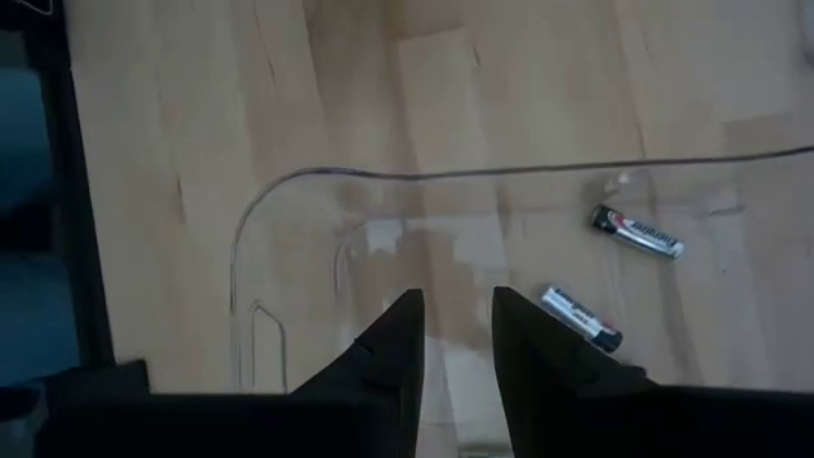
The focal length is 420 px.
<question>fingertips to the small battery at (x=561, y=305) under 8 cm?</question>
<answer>no</answer>
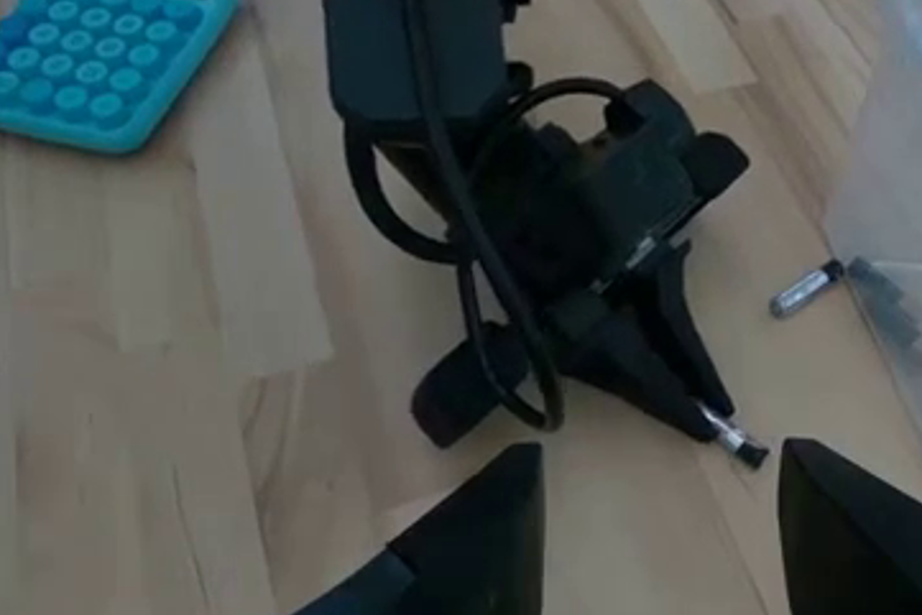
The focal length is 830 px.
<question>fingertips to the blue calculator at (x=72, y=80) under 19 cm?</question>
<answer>no</answer>
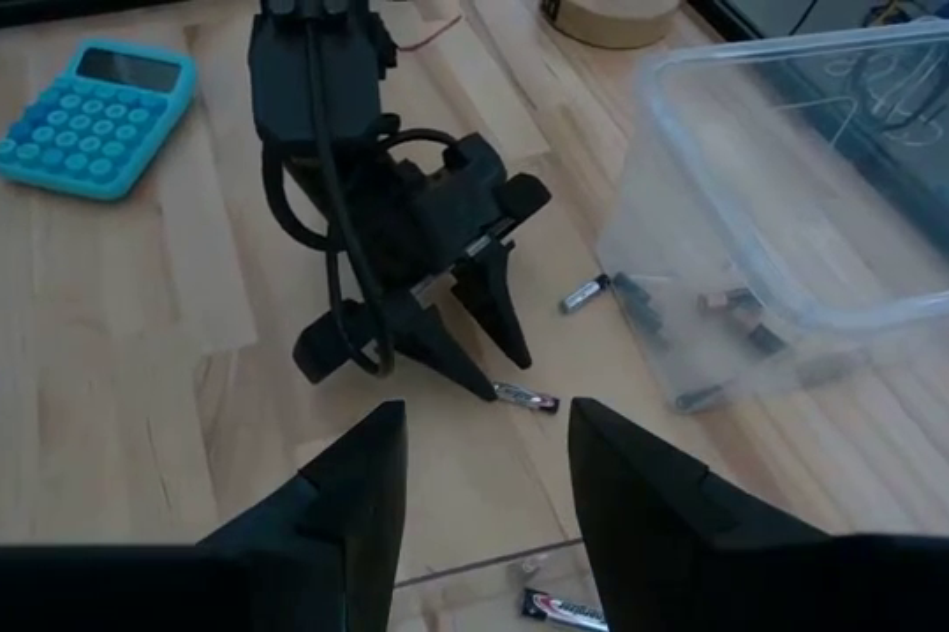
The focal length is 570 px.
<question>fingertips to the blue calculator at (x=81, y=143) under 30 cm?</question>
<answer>no</answer>
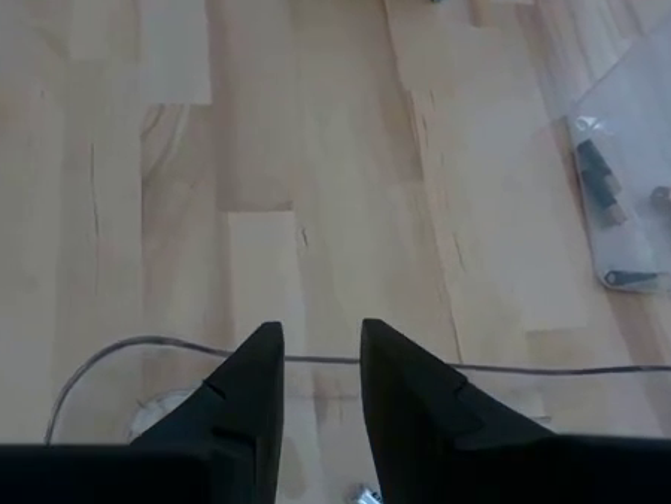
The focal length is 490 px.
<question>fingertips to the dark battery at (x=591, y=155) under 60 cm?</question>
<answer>yes</answer>
